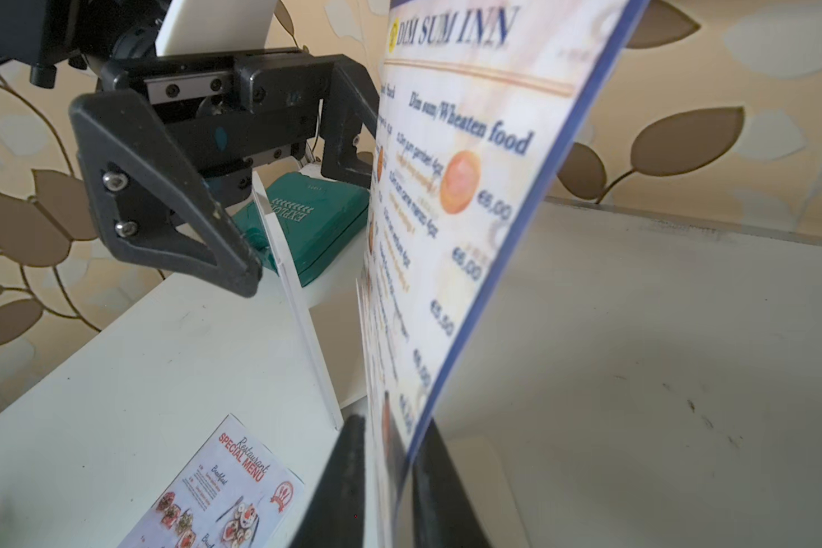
Input: Determine the axial distance between the fingertips and the Special Menu at (216, 497). Measure in cm. Roughly is fine.
Output: About 16 cm
Input: Give me the fingertip distance to the Dim Sum Inn menu at (478, 183). Measure in cm. Roughly is fine.
Output: About 7 cm
Input: Horizontal and vertical move so the jaws point at the Special Menu at (216, 497)? Measure in cm. Roughly is fine.
Output: 17 cm to the left, 32 cm down
